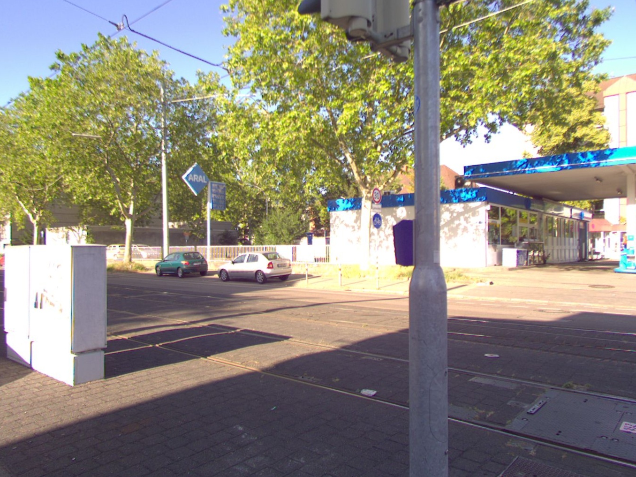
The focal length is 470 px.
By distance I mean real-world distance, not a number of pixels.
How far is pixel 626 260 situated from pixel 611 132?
626 inches

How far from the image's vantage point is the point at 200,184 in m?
30.7

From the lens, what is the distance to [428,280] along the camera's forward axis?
19.0 meters

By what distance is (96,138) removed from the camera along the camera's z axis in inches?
1135

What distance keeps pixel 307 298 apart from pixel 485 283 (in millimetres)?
7769

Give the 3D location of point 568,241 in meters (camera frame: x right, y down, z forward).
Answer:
(19.09, 0.27, 36.37)

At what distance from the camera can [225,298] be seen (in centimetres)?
1281

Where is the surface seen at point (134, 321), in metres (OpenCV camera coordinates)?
(-3.54, 1.55, 8.92)

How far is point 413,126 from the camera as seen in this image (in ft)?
6.27

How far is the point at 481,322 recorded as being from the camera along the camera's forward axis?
8.40 metres

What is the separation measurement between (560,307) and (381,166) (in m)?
10.4

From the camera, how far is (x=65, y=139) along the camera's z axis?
91.9 feet

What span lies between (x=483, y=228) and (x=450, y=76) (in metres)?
22.4

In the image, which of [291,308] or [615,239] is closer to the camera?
[291,308]

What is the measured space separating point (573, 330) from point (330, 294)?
8.68 meters

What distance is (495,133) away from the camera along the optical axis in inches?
750

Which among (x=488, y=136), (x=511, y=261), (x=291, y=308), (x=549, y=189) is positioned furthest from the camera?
(x=549, y=189)

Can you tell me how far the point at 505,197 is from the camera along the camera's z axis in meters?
24.9

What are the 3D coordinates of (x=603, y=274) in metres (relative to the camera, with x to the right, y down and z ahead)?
(12.40, 1.51, 20.75)

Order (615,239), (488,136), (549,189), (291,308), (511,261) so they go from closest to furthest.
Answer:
(291,308)
(488,136)
(511,261)
(549,189)
(615,239)

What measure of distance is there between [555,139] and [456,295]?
136 feet

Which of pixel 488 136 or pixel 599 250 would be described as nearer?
pixel 488 136

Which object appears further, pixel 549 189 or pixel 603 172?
pixel 549 189
